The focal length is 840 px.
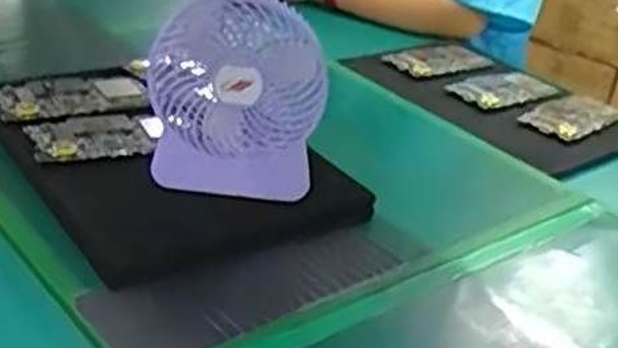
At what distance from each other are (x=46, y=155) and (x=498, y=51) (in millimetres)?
803

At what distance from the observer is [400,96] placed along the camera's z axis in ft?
3.372

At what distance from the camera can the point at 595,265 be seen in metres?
0.742

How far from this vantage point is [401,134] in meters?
1.182

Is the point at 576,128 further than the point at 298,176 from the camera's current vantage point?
Yes

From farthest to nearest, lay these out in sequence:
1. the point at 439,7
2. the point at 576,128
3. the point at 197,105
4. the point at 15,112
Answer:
1. the point at 439,7
2. the point at 576,128
3. the point at 15,112
4. the point at 197,105

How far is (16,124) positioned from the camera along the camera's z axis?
778 millimetres

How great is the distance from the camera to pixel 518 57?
4.444ft

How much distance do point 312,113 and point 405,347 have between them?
205 millimetres

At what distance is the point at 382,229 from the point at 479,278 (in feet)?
0.341

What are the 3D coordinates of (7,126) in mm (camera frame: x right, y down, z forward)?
(-278, -44, 772)

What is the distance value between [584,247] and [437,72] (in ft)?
1.229

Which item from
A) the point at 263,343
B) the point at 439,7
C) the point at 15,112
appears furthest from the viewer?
the point at 439,7

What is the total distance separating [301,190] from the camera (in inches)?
27.68

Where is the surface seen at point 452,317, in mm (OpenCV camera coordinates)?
(107, 107, 626)

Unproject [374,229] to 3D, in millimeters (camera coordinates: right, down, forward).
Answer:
(57, 49, 734)

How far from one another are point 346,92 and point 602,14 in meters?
0.711

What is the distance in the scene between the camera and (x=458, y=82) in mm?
1030

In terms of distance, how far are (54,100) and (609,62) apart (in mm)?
1114

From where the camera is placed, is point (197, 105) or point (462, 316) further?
point (197, 105)

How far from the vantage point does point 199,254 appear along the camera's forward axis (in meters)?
0.640

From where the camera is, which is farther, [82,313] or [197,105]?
[197,105]

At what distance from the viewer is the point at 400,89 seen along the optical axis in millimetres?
1041
